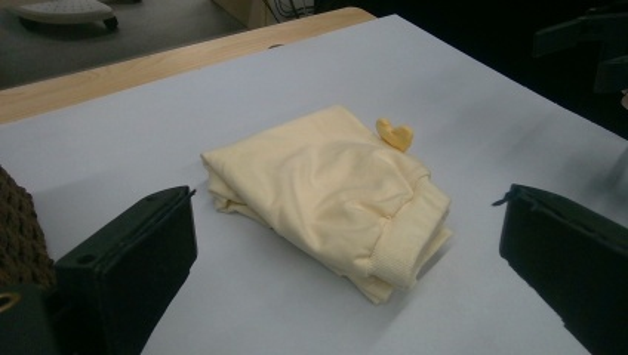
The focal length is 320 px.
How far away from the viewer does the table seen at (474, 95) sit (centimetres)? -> approx. 46.2 centimetres
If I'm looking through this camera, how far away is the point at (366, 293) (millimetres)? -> approx. 246 millimetres
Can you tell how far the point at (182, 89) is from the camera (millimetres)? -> approx. 389 millimetres
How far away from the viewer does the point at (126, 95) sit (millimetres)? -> approx. 370 millimetres
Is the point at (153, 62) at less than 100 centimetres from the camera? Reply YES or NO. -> YES
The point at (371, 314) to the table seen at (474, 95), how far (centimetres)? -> approx. 36.5 centimetres
